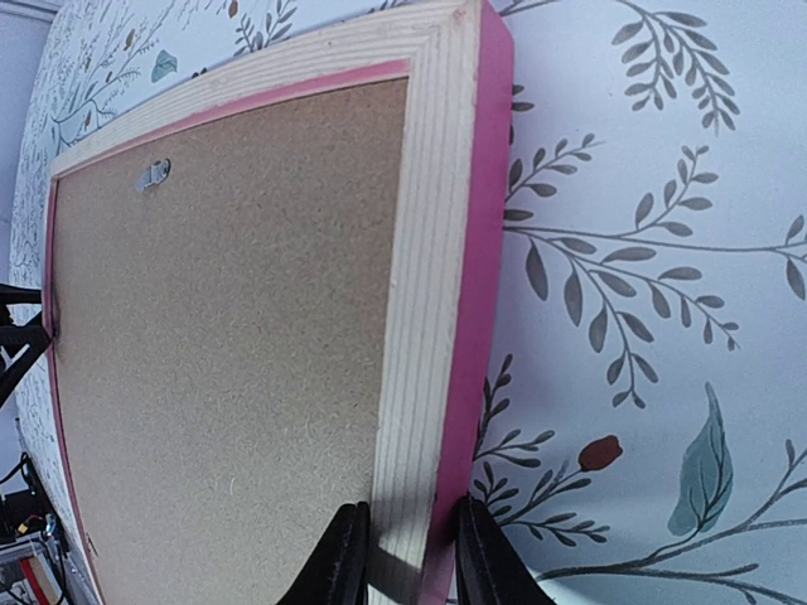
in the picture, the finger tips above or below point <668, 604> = above
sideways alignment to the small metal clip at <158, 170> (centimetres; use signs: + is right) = -10.5
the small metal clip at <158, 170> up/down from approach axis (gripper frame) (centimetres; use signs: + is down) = -7.0
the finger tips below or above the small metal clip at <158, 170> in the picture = below
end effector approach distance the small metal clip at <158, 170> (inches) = 4.0
